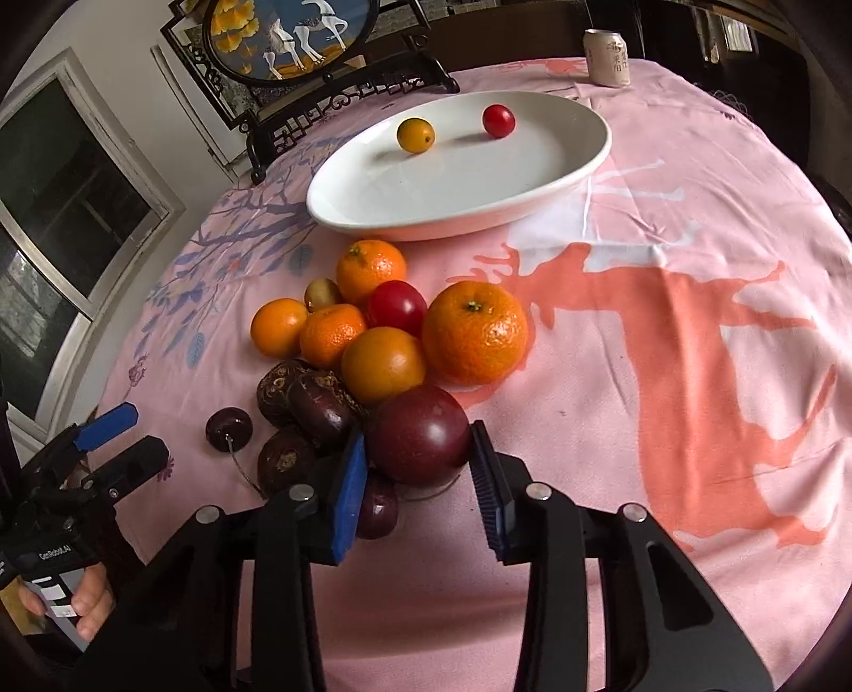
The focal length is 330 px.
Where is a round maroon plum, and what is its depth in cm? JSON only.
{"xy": [418, 433], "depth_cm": 10.6}
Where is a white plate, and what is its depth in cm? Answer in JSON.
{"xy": [474, 181], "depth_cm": 22.4}
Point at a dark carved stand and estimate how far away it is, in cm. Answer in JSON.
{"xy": [409, 71], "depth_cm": 43.1}
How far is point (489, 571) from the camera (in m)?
0.100
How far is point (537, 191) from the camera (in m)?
0.149
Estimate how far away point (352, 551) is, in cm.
12.0
